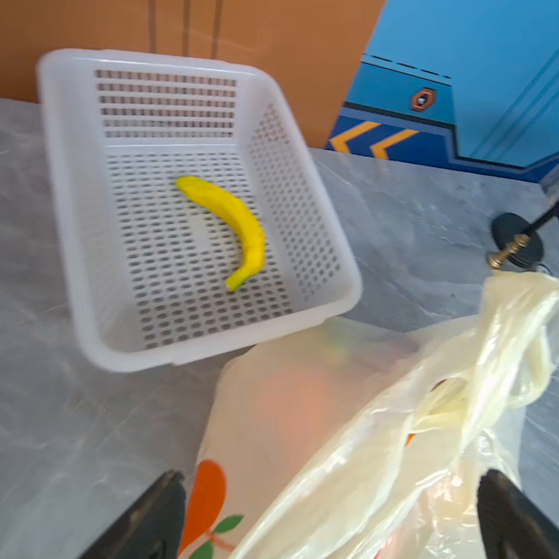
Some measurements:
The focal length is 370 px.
1. The white basket: how wide? Measure in cm.
26.2 centimetres.
2. Work out how far the banana near (204, 194) is from the white basket near (149, 120). Measure in cm.
12.2 centimetres.
